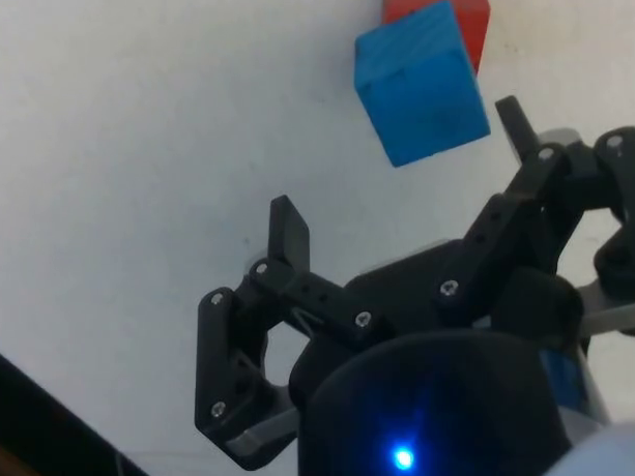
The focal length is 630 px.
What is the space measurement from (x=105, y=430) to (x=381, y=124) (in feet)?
1.803

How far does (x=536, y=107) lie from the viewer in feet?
1.292

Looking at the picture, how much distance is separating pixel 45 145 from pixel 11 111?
0.097 ft

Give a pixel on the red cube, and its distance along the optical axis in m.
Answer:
[470,21], 0.308 m

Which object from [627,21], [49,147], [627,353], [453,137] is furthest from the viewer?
[627,353]

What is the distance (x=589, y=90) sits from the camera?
384mm

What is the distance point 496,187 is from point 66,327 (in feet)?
1.286

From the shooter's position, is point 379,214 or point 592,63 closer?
point 592,63

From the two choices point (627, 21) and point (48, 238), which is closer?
point (627, 21)

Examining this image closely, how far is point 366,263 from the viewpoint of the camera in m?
0.495

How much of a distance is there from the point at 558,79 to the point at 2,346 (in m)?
0.527

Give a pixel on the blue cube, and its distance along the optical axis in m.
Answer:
[423,81], 0.273 m

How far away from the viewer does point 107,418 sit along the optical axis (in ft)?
2.218

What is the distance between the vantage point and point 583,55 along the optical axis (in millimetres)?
369

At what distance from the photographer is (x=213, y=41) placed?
0.375 meters

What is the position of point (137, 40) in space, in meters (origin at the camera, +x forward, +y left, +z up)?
(0.378, 0.106, 0.117)

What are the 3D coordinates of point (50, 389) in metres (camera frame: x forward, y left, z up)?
(0.643, 0.271, -0.154)

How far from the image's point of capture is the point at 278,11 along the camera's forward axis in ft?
1.184

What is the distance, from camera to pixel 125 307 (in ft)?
1.795
